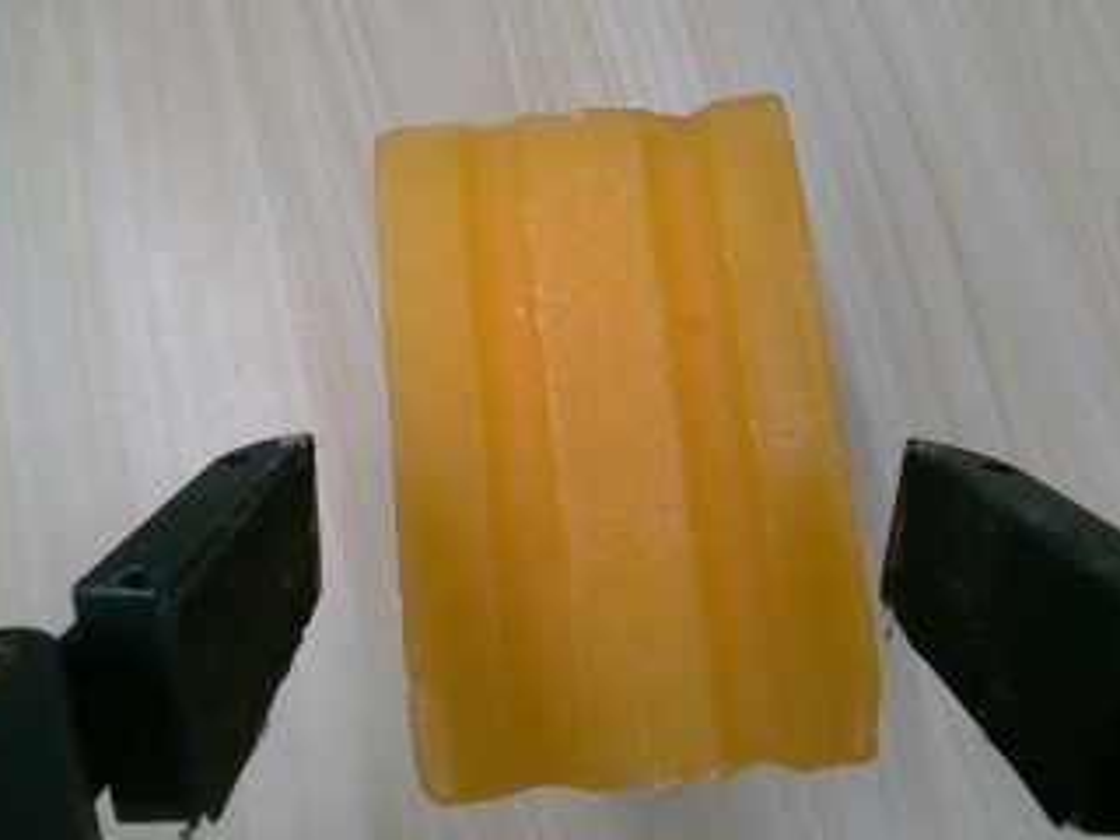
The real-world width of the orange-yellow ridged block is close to 6.8 centimeters.
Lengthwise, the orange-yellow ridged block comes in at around 10.3 centimeters.
